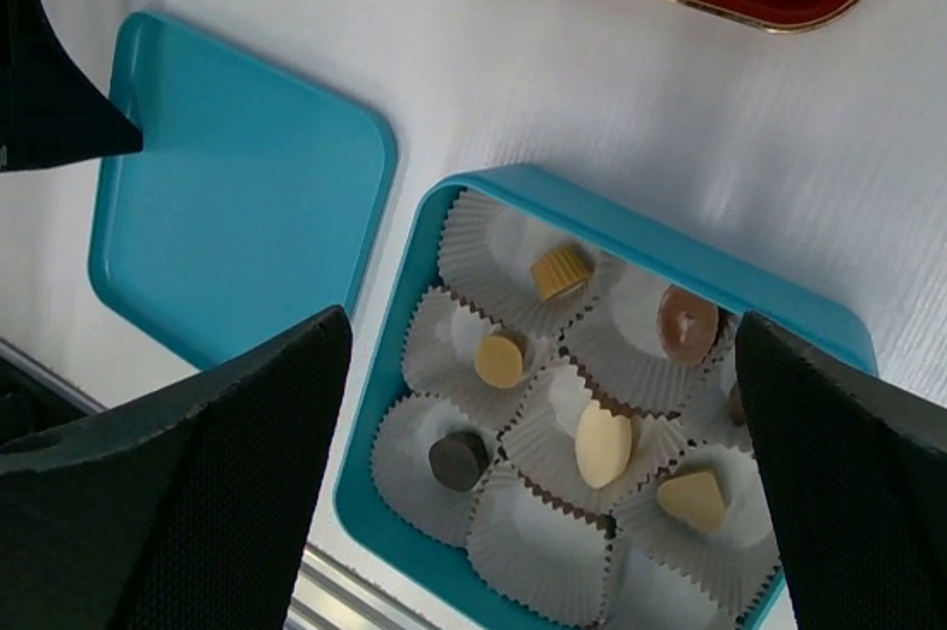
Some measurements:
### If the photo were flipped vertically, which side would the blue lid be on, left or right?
Left.

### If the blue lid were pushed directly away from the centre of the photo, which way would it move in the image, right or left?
Left.

